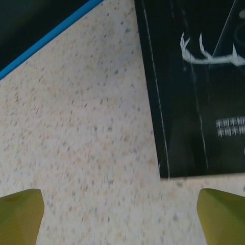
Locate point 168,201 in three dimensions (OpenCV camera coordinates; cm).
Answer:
(3.6, 6.2, 15.6)

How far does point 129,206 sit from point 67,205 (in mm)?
62

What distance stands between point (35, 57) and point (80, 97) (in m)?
0.078

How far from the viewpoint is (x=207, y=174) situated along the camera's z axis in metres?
0.138

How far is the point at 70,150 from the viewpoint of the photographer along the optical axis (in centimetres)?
19.1

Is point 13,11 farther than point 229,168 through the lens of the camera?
Yes

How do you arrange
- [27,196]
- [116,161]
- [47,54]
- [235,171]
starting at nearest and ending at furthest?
1. [27,196]
2. [235,171]
3. [116,161]
4. [47,54]

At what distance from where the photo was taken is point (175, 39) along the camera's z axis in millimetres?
156

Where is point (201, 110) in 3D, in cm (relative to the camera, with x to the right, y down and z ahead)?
(5.7, -0.9, 14.5)

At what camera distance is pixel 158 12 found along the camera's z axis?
0.163 m

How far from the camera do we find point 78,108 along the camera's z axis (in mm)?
193

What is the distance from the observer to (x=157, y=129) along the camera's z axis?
15.6cm

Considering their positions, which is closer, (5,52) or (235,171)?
(235,171)

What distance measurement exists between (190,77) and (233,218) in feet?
0.349

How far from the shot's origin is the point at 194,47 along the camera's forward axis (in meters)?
0.150

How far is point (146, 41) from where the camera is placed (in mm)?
165

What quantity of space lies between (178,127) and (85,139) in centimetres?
8.6
